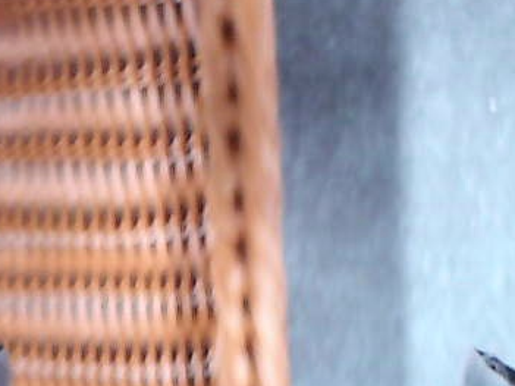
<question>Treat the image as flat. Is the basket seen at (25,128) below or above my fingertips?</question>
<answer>above</answer>
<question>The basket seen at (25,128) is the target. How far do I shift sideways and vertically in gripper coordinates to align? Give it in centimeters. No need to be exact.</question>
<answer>left: 7 centimeters, up: 3 centimeters</answer>
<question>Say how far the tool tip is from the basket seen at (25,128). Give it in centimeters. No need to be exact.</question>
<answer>11 centimeters</answer>
